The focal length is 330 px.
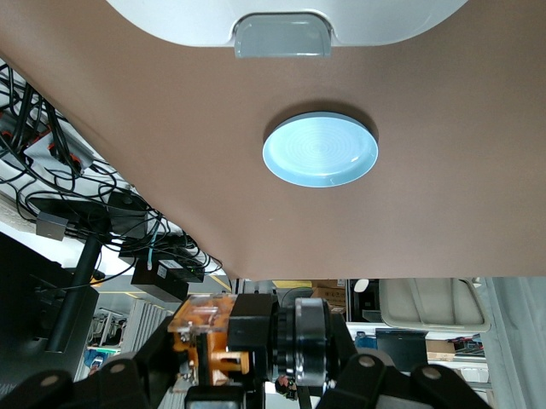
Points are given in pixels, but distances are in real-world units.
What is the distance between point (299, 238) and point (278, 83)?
1.701 ft

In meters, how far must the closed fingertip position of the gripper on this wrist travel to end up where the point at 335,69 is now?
0.35

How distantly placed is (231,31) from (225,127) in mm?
313

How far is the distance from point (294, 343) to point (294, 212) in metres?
0.64

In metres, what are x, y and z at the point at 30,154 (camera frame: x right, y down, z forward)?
(-0.426, -0.089, 0.569)

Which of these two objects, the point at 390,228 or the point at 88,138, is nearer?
the point at 88,138

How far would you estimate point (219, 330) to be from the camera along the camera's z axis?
4.94 inches

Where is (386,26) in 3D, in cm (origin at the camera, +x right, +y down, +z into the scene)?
(7.0, -11.3, 20.6)

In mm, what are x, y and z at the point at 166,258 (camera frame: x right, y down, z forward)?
(-329, 161, 1002)

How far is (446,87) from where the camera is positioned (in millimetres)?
427

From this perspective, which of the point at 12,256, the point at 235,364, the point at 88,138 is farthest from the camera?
the point at 12,256

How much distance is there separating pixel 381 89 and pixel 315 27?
10.25 inches

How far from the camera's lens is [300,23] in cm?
20.7

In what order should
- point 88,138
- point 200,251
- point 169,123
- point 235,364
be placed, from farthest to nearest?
point 200,251 → point 88,138 → point 169,123 → point 235,364

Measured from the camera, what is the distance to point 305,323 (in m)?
0.13

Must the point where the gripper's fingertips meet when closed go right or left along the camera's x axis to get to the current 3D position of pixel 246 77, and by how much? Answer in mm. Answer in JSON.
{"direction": "left", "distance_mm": 27}

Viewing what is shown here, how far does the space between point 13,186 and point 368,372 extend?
93.0cm

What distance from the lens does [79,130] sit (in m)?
0.56

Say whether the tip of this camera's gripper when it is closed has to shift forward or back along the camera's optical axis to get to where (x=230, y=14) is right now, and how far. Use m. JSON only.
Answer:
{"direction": "forward", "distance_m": 0.043}

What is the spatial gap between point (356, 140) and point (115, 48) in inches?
14.14

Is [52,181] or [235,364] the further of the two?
[52,181]

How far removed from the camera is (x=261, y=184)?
0.67 metres

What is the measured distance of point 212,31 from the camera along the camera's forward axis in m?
0.22

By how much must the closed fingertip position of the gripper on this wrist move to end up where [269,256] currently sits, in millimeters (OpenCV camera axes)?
(-7, 96, 864)

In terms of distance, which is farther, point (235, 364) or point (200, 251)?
point (200, 251)

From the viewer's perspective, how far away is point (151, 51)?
0.41 meters

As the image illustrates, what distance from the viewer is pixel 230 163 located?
609 millimetres
